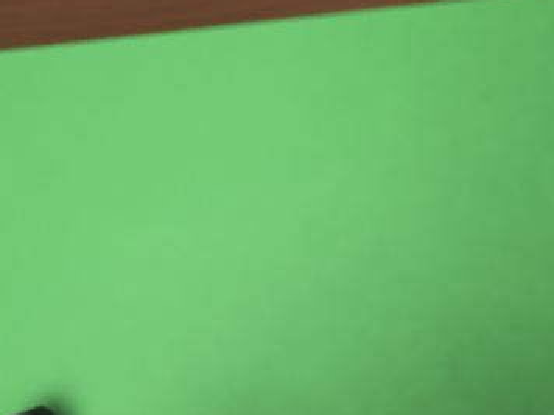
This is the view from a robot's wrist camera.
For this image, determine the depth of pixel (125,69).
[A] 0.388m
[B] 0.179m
[B]
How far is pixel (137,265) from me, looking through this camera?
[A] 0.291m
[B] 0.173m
[B]
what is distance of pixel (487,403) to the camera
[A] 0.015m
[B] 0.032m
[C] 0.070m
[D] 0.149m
[D]
